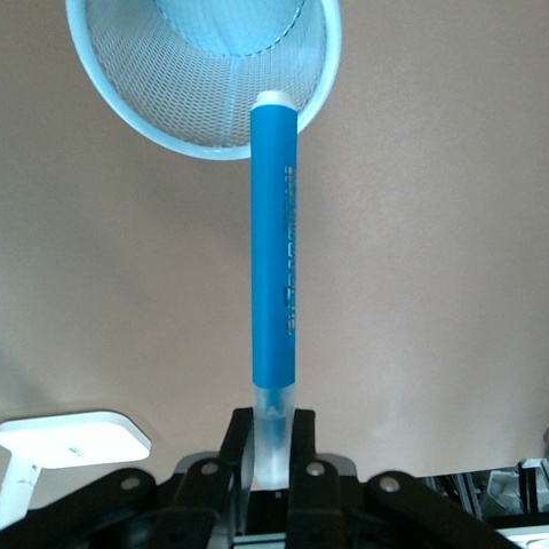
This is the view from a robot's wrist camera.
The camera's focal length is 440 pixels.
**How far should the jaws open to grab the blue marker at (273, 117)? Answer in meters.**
0.014 m

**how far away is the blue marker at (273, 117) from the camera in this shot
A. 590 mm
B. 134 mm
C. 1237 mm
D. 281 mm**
B. 134 mm

